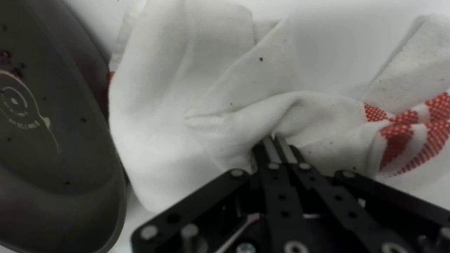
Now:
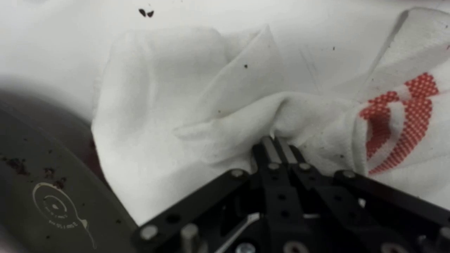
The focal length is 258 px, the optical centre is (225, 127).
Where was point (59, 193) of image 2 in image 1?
[19, 85]
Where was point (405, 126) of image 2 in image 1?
moved
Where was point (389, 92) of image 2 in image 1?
moved
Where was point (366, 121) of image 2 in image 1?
moved
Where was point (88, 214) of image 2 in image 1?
[51, 111]
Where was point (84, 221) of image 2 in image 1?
[46, 119]
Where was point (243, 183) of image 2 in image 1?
on the gripper
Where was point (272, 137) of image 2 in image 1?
moved
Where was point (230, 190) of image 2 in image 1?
on the gripper
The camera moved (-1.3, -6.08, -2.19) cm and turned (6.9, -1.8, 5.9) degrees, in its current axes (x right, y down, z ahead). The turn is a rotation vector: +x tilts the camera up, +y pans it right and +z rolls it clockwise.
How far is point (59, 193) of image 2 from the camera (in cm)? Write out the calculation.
In image 1: (19, 85)
Lens distortion: small
With the camera's turn undone = (19, 85) rotated by (-6.9, 1.8, -5.9) degrees = (32, 137)
Parallax in y = 137 - 193 = -56 px
Pixels from centre = 137 - 127 = 10 px
Depth = (focal length × move down - pixels from centre × move ahead) / parallax = (258 × (-6.08) - 10 × (-2.19)) / (-56) = (-1568.64 - (-21.9)) / (-56) = -1546.74 / (-56) = 27.6 cm
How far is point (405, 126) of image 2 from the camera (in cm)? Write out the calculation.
In image 1: it moved, so can't triangulate
Estimated depth ≈ 14.7 cm
